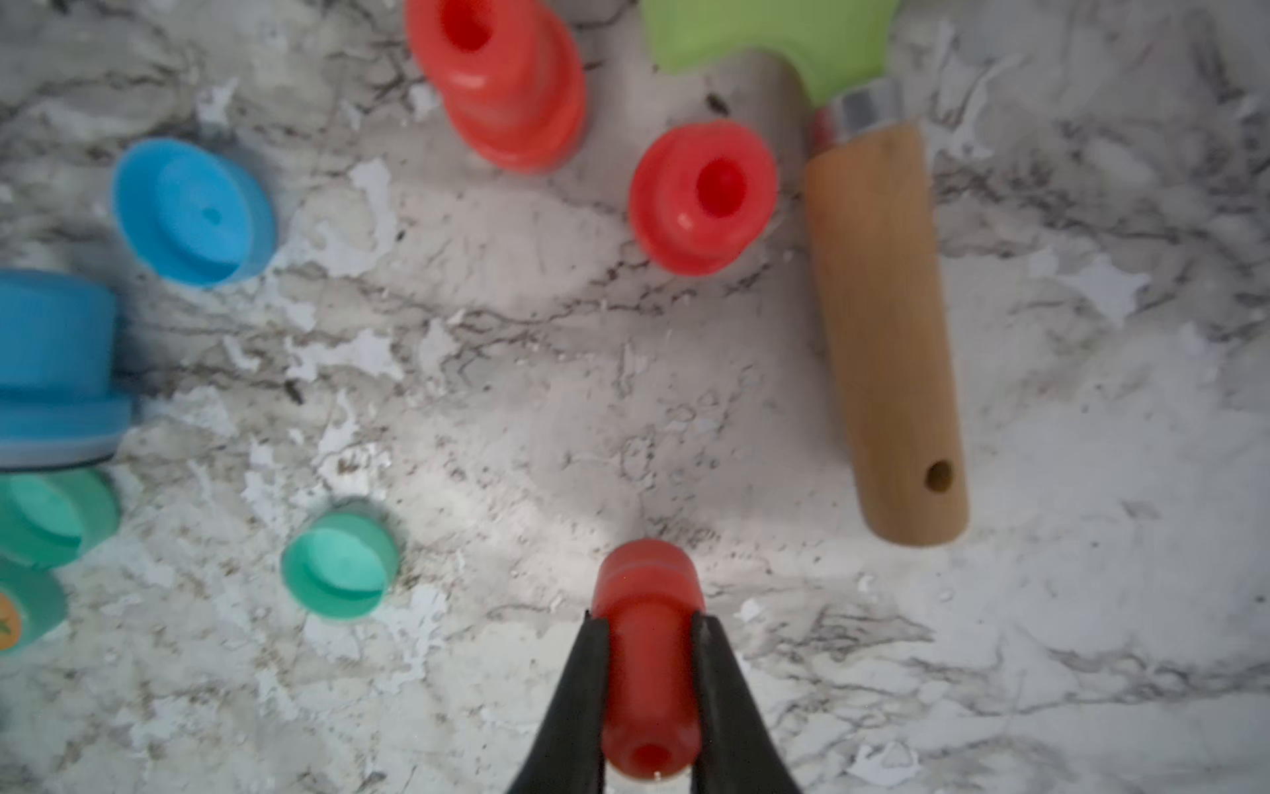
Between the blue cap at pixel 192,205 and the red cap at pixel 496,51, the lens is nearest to the red cap.
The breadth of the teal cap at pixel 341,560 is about 2.9 centimetres.
